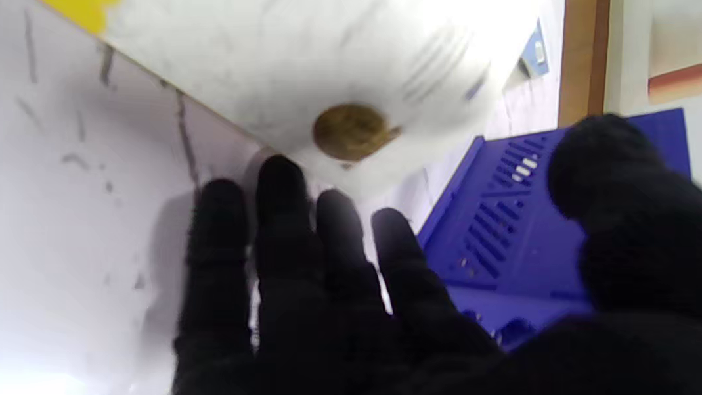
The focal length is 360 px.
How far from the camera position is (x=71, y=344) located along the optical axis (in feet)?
0.32

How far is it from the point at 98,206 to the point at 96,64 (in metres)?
0.04

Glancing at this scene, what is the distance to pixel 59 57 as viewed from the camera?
10.2cm

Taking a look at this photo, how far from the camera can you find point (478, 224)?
211 mm

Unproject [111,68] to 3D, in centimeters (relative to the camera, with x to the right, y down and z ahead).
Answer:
(-7.6, -4.1, 11.2)

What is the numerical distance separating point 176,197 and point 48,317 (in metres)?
0.05

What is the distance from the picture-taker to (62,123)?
0.10m

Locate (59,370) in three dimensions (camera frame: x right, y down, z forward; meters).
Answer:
(-0.077, 0.046, 0.094)

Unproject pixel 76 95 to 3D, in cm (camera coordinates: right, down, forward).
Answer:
(-8.1, -3.0, 10.4)

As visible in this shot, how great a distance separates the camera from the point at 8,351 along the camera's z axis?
0.09 meters

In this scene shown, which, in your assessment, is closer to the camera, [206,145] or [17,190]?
[17,190]

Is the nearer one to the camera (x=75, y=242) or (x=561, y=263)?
(x=75, y=242)

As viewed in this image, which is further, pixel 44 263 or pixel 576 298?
pixel 576 298

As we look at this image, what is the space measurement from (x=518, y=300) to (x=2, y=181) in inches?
7.26

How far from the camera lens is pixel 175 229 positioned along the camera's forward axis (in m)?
0.12

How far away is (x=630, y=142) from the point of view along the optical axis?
6.9 cm

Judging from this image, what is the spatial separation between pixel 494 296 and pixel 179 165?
145 millimetres

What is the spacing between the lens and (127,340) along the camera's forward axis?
0.11 m

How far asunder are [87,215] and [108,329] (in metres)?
0.03

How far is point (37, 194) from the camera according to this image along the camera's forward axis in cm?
9.5

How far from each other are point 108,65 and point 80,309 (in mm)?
74
